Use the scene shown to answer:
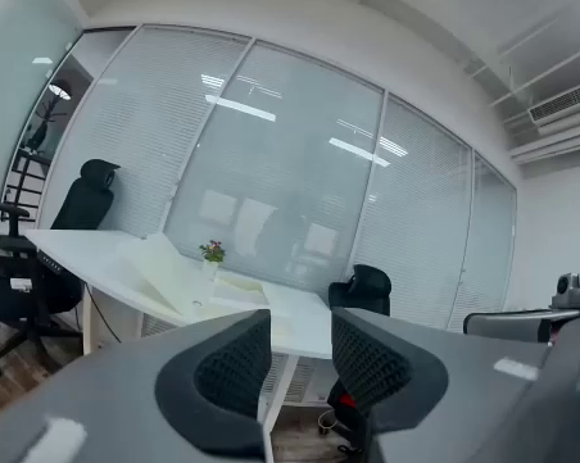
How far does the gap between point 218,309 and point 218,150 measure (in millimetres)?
885

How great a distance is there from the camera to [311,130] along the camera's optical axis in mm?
1106

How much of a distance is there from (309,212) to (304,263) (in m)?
0.299

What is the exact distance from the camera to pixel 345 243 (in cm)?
114.3

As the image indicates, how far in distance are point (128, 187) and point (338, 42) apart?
73.84 inches

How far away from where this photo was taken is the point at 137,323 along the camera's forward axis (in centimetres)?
85.2

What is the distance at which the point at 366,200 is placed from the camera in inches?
45.33

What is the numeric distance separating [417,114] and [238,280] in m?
1.815

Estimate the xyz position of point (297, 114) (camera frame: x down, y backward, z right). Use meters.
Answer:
(-0.738, -1.090, 0.037)

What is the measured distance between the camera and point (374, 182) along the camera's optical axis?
1.167 metres

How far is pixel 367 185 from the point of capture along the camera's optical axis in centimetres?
115.8

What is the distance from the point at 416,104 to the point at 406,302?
1.596 metres

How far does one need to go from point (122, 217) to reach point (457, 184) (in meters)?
2.472

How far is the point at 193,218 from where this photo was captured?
3.276 feet

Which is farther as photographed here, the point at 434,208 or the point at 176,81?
the point at 434,208

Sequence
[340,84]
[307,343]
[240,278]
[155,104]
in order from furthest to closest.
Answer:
1. [340,84]
2. [155,104]
3. [240,278]
4. [307,343]

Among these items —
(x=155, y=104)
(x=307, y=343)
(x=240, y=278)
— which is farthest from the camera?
(x=155, y=104)

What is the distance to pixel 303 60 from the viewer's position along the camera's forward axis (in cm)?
109.6

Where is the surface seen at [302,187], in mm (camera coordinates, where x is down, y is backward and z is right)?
(-254, -1097, 70)

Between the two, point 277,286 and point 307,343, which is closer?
point 307,343

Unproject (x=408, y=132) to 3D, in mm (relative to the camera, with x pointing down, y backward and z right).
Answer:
(-768, -1236, 928)

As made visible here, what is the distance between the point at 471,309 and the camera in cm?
127.8

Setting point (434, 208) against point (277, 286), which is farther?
point (434, 208)
